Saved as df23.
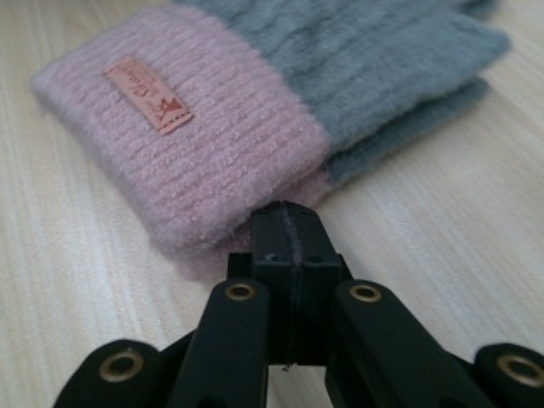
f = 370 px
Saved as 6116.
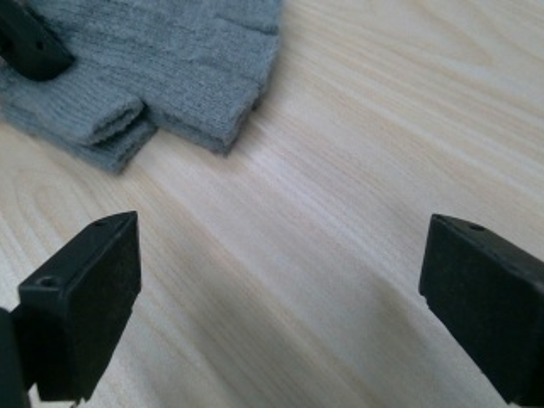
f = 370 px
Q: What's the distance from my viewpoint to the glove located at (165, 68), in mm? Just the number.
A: 151
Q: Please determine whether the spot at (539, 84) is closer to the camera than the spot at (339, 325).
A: No
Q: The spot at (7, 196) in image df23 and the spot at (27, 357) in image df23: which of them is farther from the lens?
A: spot at (7, 196) in image df23
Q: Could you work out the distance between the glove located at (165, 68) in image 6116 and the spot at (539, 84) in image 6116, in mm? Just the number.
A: 152
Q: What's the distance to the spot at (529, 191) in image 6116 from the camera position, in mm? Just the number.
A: 136
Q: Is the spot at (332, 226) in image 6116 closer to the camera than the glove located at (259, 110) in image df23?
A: No
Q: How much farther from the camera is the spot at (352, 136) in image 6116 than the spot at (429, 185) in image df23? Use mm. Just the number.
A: 22
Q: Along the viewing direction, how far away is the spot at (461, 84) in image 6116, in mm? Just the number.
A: 157
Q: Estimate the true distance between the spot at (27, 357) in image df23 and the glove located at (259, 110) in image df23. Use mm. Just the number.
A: 109
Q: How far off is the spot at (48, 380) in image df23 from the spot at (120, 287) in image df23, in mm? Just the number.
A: 35
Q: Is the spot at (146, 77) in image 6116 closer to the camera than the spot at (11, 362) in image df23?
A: No
